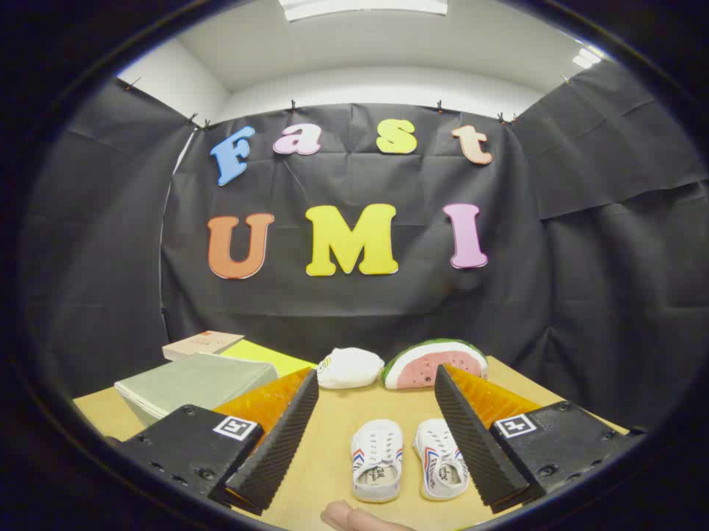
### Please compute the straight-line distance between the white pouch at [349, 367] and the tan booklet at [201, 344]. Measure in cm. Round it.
Somewhere around 43 cm.

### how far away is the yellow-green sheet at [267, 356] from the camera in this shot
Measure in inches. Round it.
About 23 in from the camera.

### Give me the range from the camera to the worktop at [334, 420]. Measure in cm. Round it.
Around 38 cm.

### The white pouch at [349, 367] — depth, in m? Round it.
It's about 0.55 m away.

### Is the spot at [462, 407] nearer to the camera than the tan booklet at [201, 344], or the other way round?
Looks like the spot at [462, 407].

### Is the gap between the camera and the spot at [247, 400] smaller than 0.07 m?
nope

